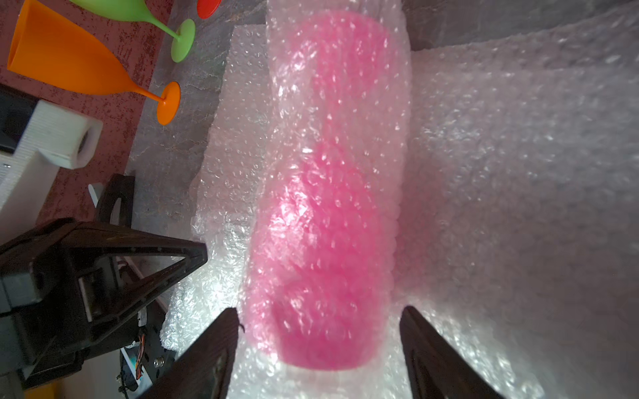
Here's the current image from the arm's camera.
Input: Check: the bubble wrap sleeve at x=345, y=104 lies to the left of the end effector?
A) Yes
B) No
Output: B
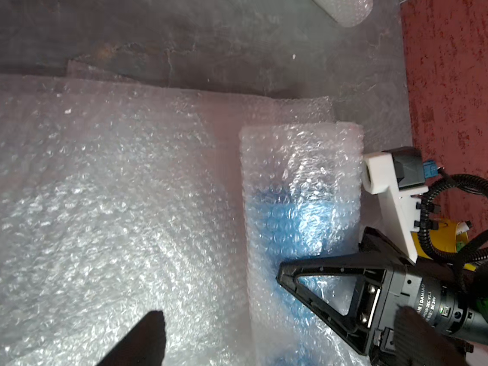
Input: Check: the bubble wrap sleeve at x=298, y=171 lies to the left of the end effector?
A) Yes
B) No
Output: B
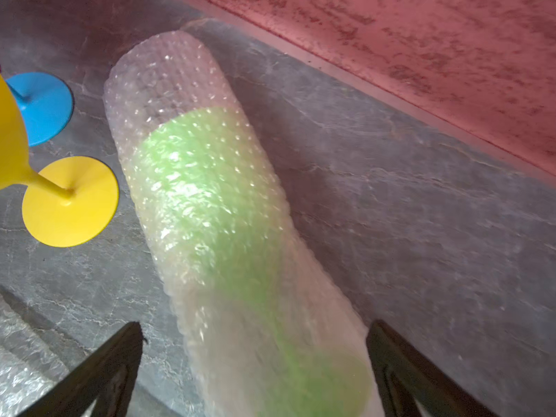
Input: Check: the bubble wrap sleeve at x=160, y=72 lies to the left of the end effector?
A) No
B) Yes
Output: B
